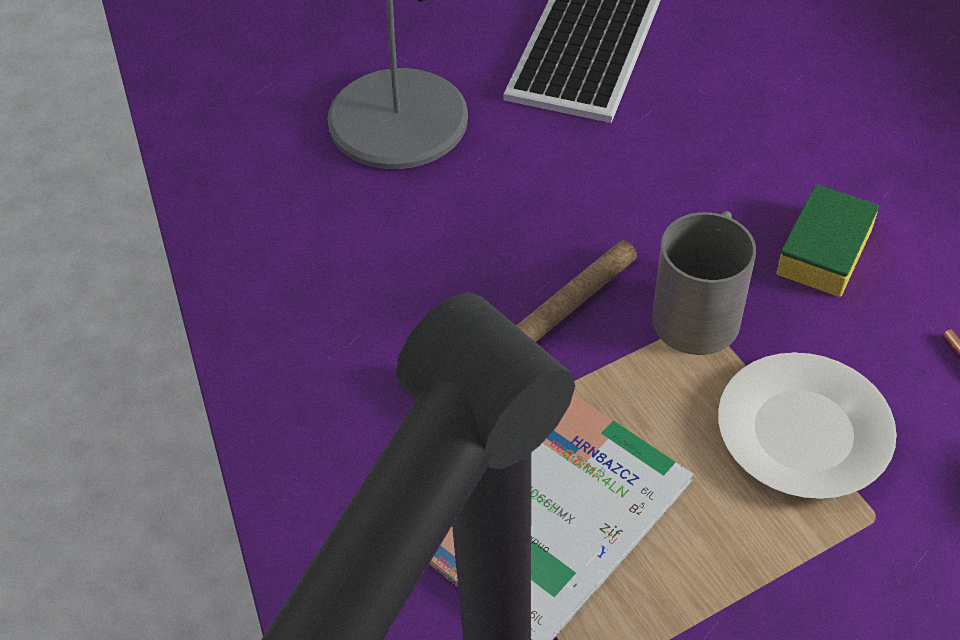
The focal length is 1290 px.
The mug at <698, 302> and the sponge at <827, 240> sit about 0.19 m from each other.
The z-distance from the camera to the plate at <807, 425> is 1.21 m.
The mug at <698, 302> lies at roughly 1.21 m from the camera.
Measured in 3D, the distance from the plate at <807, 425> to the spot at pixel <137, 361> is 1.46 m.
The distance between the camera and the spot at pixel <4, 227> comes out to 2.55 m.
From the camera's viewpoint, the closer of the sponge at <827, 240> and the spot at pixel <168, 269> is the sponge at <827, 240>.
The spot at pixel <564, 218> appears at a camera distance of 1.39 m.
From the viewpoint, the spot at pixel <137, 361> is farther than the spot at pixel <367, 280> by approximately 1.00 m.
